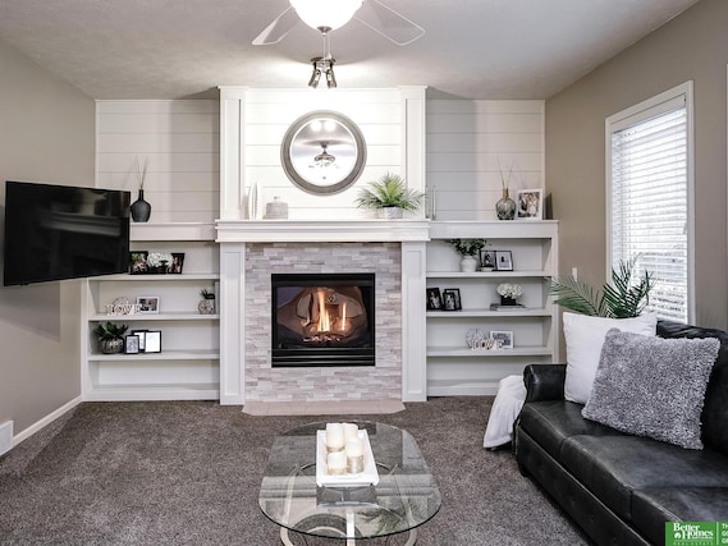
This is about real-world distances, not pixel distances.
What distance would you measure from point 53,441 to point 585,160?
4.35 metres

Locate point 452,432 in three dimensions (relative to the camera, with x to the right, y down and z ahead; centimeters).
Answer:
(61, 112, 395)

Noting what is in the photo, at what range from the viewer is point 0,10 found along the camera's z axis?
123 inches

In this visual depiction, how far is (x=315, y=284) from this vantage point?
4.82m

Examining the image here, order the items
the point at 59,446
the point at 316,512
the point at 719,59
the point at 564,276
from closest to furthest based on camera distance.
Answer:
1. the point at 316,512
2. the point at 719,59
3. the point at 59,446
4. the point at 564,276

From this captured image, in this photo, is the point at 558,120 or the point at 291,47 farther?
the point at 558,120

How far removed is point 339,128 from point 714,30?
2697 mm

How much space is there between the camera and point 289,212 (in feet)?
15.7

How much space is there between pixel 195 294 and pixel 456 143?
2726mm

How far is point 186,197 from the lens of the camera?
16.4 ft

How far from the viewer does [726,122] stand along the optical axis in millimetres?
2919

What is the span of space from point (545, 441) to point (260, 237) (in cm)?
272

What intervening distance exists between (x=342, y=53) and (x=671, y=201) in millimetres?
2325

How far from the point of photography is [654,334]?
9.85 ft

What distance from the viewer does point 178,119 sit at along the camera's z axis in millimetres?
4986

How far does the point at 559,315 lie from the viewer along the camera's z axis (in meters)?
4.89

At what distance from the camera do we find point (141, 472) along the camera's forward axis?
321cm

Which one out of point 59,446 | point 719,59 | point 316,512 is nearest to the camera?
point 316,512

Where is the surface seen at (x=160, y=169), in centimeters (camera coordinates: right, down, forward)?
(-182, -93, 498)

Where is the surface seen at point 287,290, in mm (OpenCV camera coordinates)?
(-660, 153, 4815)

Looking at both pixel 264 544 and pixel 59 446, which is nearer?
pixel 264 544

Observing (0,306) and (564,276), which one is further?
(564,276)

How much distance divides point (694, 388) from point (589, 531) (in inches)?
29.4
